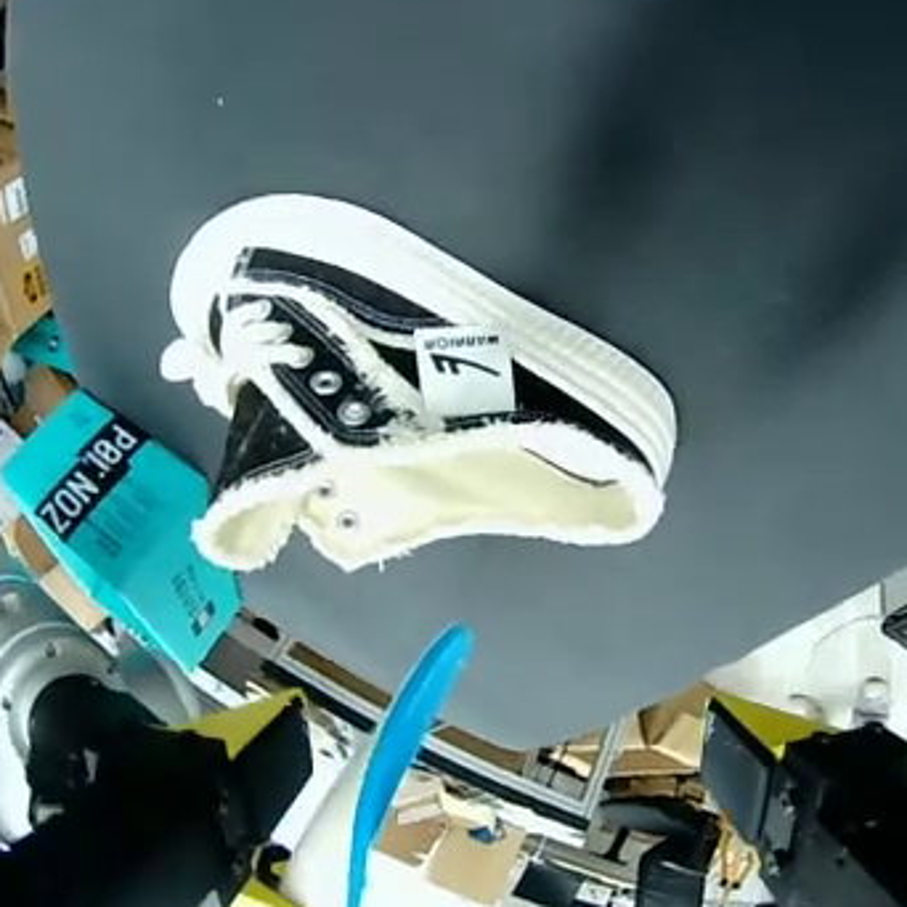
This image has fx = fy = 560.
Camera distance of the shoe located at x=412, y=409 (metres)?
0.194
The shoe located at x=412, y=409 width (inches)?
5.3
